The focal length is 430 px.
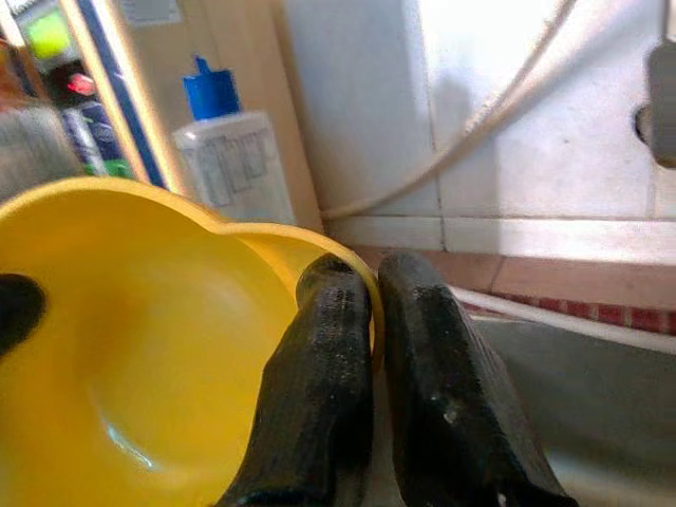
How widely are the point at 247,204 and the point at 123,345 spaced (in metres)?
0.134

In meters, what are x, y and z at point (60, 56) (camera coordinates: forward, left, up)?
(0.301, 0.197, 0.136)

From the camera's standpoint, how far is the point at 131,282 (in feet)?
0.469

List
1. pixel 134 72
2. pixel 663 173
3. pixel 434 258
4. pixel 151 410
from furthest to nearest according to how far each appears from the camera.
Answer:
pixel 434 258
pixel 663 173
pixel 134 72
pixel 151 410

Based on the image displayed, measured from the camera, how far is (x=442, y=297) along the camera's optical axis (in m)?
0.075

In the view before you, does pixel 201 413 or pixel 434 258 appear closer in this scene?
pixel 201 413

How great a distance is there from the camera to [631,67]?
288mm

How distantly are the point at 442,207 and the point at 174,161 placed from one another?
9.39 inches

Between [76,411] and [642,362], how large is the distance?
0.316 metres

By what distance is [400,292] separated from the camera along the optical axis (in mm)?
79

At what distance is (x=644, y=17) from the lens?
10.77 inches

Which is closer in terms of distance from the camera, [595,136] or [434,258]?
[595,136]

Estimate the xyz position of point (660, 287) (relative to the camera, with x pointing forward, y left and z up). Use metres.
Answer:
(0.306, -0.233, -0.029)

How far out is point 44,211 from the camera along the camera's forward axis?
0.116m

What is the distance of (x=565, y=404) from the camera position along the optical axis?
0.316m

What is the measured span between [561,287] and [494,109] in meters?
0.148

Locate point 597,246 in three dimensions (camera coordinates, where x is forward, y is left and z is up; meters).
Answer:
(0.347, -0.212, 0.001)

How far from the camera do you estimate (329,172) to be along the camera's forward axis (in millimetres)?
453

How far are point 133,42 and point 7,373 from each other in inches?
8.17

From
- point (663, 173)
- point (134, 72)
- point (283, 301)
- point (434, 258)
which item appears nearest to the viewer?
point (283, 301)

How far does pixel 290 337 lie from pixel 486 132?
13.06 inches

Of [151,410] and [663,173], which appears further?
[663,173]

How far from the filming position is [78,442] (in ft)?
0.484
